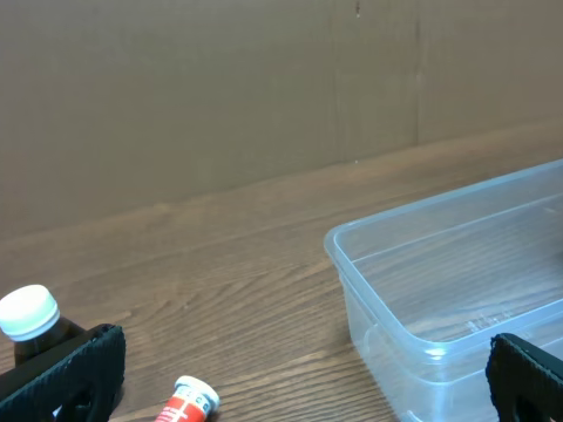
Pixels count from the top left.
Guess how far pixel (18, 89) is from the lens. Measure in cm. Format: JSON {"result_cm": 50.0}
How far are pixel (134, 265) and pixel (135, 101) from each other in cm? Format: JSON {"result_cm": 22.7}
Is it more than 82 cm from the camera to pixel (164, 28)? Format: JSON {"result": false}
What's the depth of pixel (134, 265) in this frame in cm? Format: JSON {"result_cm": 46.5}
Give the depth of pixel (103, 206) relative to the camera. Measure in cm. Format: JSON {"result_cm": 58.9}
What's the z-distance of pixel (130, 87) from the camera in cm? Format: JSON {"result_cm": 52.6}
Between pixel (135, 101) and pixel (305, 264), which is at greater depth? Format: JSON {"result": "pixel (135, 101)"}
